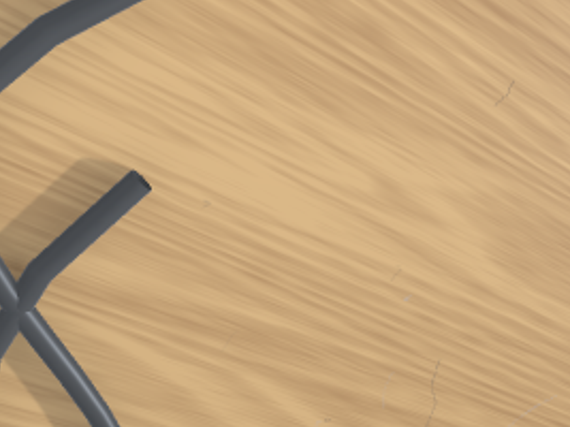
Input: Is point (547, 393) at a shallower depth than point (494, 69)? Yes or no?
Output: no
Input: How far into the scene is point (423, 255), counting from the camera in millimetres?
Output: Estimated at 250 mm.
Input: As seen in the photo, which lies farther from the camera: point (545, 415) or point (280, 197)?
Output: Point (545, 415) is the more distant one.
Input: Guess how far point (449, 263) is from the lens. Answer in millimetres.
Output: Close to 253 mm.
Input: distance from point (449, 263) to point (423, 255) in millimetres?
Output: I'd say 9 mm.
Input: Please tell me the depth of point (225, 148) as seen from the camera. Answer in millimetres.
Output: The depth is 223 mm.
